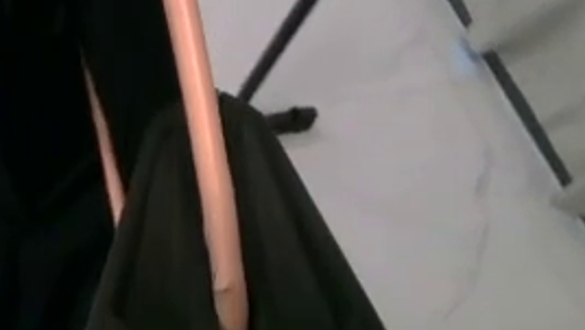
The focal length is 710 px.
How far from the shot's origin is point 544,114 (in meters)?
1.630

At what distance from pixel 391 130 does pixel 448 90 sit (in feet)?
0.649

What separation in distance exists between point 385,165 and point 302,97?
0.681 ft

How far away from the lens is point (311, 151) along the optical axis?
138.5 cm

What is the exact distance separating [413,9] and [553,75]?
32.4cm

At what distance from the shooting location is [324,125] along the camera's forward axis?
143.0 cm

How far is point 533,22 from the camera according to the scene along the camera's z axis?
1.599 m

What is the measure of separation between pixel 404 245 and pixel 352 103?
30.7 centimetres

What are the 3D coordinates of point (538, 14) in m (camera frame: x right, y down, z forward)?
(0.497, -0.316, 1.585)

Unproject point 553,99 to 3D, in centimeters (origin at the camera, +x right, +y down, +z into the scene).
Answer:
(53.2, -14.0, 161.3)

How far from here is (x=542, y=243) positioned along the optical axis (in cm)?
151.0

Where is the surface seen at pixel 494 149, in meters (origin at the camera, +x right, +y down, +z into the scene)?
(0.406, -0.034, 1.581)

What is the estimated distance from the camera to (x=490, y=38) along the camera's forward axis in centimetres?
163.9

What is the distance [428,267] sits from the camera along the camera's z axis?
1371 millimetres

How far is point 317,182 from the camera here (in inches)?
53.44

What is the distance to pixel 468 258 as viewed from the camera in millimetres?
1420
